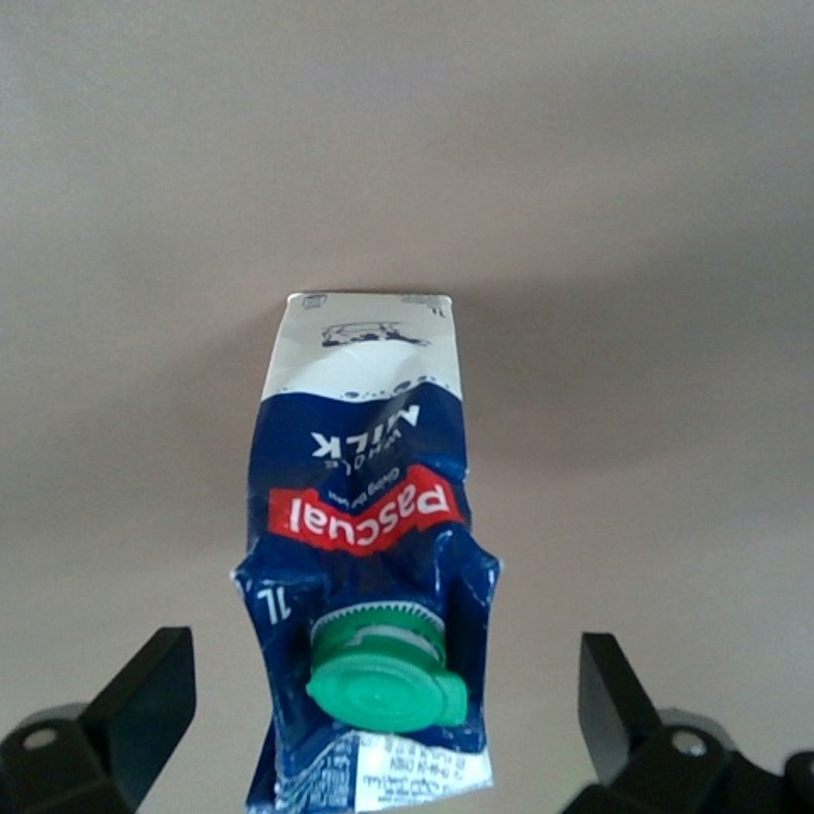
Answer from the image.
From the tips of the fingers, how far is it to the green cap seen at (384, 674) in inches?
1.0 inches
